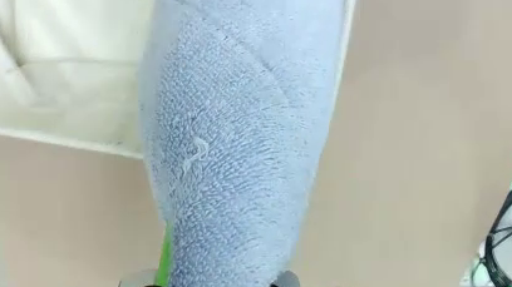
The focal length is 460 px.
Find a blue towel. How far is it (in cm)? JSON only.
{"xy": [239, 73], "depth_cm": 12.9}
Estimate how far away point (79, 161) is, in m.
0.463
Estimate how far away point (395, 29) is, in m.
0.383
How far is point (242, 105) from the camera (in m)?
0.126
